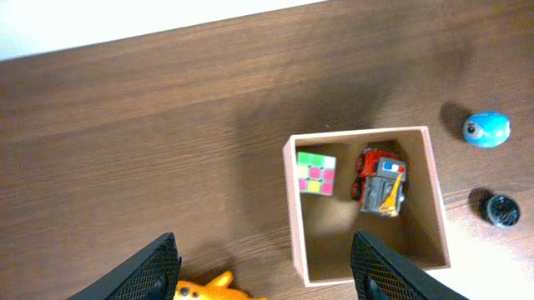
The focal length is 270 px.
[request] Suppose the toy vehicle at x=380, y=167 gets nudged to the right in the picture; would it end up more centred?
[reply] No.
[request] Would panning the wrist camera slightly left bring the toy vehicle nearer the image centre?
[reply] No.
